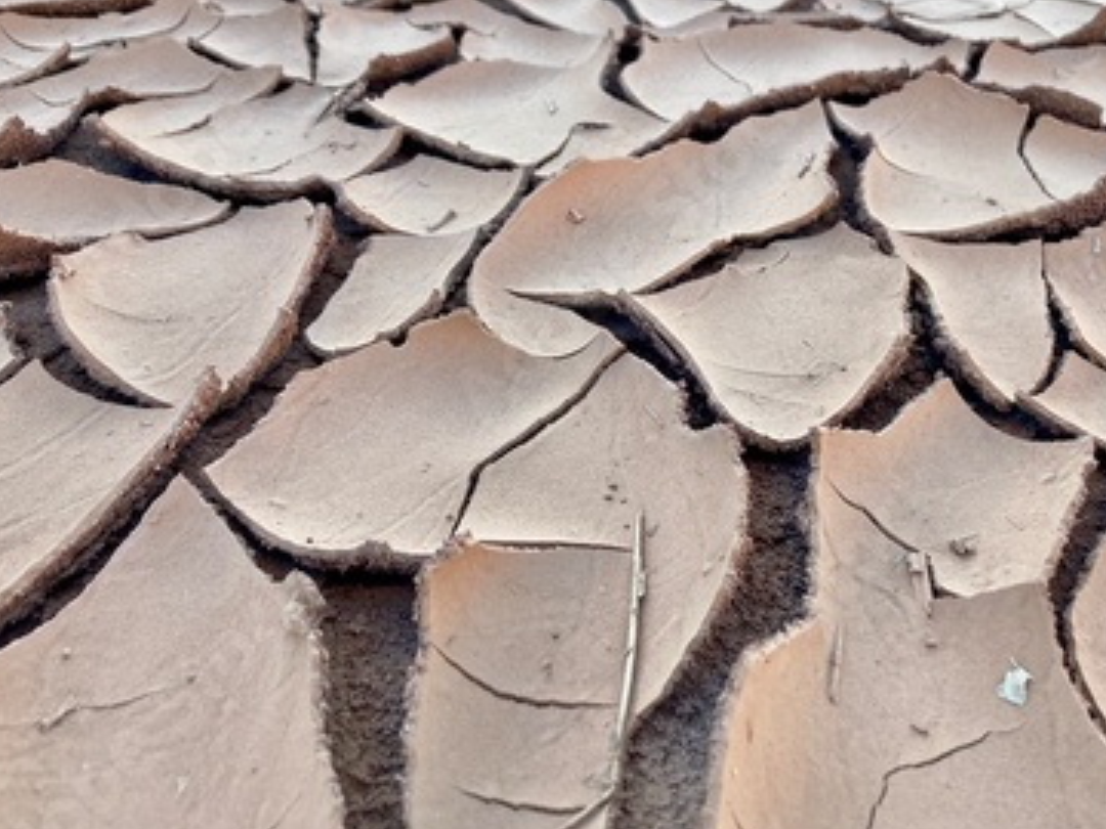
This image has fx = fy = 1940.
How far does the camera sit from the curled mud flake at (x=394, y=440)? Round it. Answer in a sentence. That's 62 centimetres.
